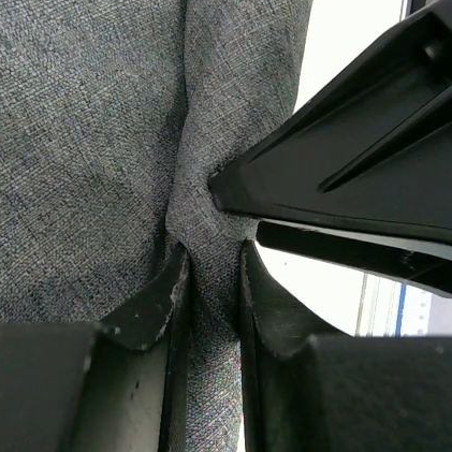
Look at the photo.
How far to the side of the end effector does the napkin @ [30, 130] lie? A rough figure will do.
5 centimeters left
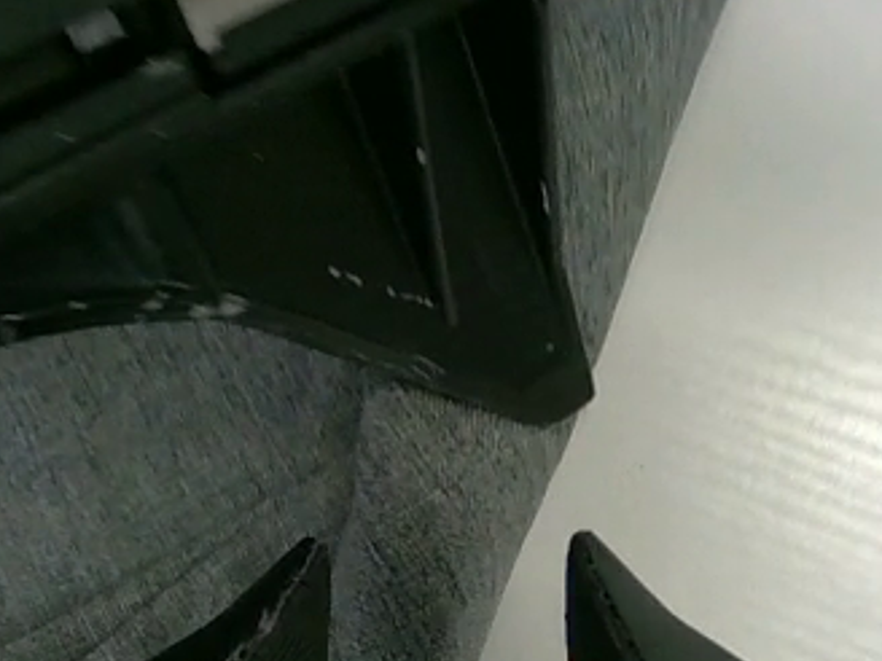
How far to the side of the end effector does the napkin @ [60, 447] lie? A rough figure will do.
8 centimeters left
